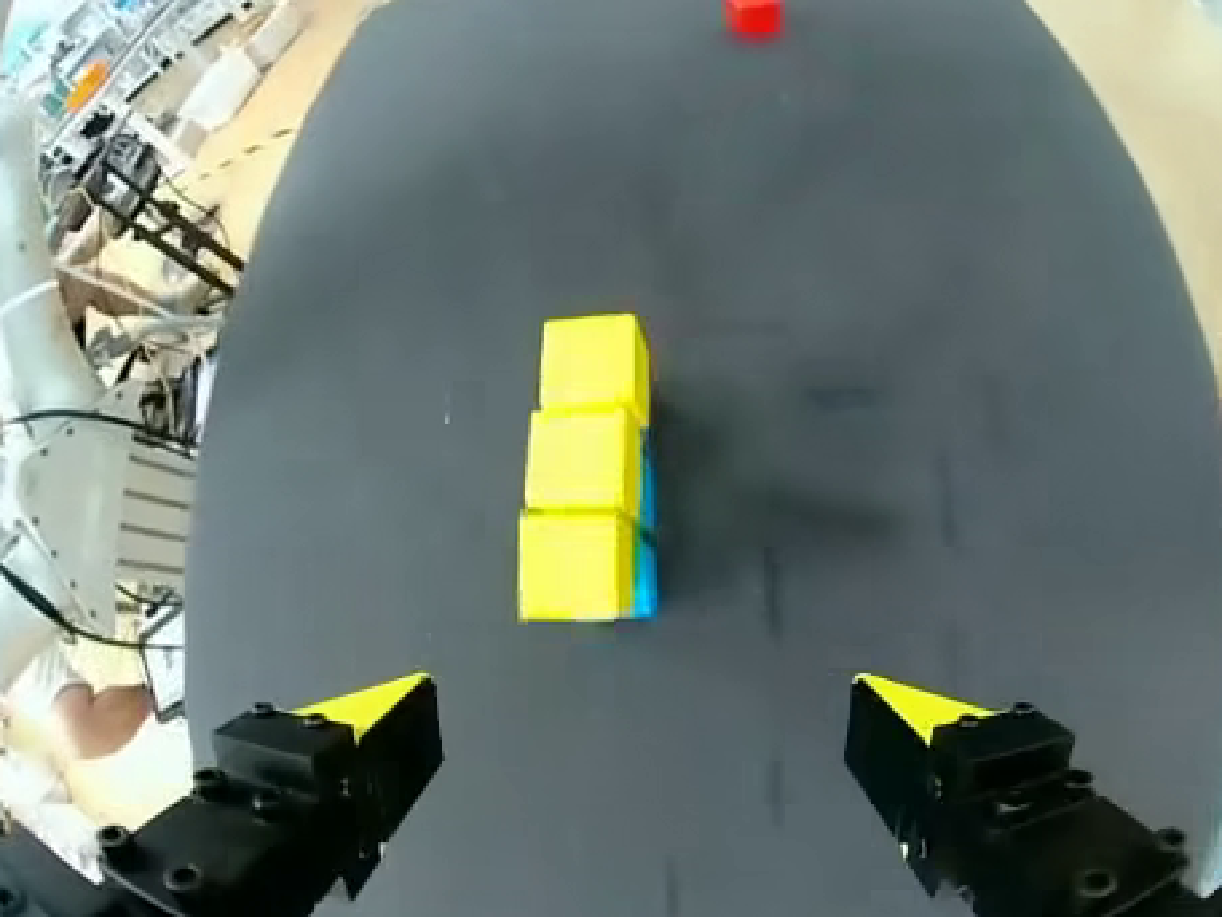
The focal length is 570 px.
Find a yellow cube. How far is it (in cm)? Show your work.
Position in the image: (596, 363)
Edge pixels: (542, 370), (647, 370)
Span in pixels = 647 − 542 = 105 px
Physical span ≈ 3.3 cm
Distance = focal length × physical span ÷ span in pixels = 570 × 3.3 ÷ 105 = 17.9 cm
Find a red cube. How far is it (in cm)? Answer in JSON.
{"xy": [749, 6], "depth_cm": 27.9}
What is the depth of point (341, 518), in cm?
27.6
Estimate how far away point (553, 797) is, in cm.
23.3
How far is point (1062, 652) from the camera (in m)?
0.21
